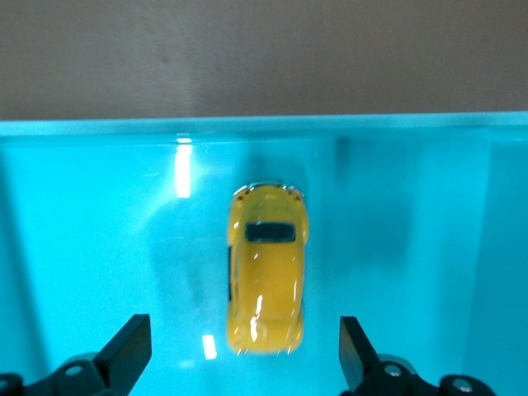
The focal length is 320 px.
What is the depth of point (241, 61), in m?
0.17
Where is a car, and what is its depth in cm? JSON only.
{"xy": [266, 268], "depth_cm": 15.6}
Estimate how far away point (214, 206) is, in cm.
19.0
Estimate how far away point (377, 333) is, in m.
0.22
